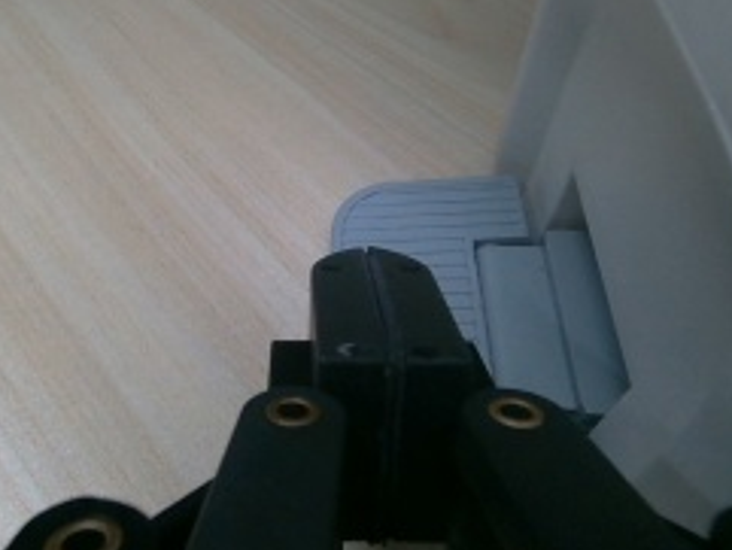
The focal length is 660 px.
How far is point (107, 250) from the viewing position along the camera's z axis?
0.437 feet

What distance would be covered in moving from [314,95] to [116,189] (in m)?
0.057

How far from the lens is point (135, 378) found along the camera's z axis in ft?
0.386

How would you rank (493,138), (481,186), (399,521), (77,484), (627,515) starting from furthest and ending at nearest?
(493,138)
(481,186)
(77,484)
(399,521)
(627,515)

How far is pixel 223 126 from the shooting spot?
15.9 cm

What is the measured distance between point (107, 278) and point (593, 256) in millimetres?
94

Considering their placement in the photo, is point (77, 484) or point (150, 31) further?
point (150, 31)

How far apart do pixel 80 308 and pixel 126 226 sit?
0.022m

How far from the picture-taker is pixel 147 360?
120mm

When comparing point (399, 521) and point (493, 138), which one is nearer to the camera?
point (399, 521)

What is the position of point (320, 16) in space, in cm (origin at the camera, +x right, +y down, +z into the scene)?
(-1.4, -7.6, 19.1)

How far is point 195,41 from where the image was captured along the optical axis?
17.8 cm

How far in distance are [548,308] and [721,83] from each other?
0.218ft

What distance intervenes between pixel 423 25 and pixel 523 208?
0.280ft

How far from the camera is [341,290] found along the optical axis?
8.9cm

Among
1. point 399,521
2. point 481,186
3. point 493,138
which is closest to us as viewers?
point 399,521

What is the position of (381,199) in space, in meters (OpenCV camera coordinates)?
(0.002, -0.014, 0.120)

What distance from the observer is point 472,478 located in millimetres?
66

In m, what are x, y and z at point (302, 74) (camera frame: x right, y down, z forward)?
(-0.017, -0.054, 0.174)

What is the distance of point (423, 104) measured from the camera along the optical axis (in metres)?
0.172

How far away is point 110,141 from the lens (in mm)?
152

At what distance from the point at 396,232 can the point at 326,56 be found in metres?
0.086

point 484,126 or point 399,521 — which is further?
point 484,126
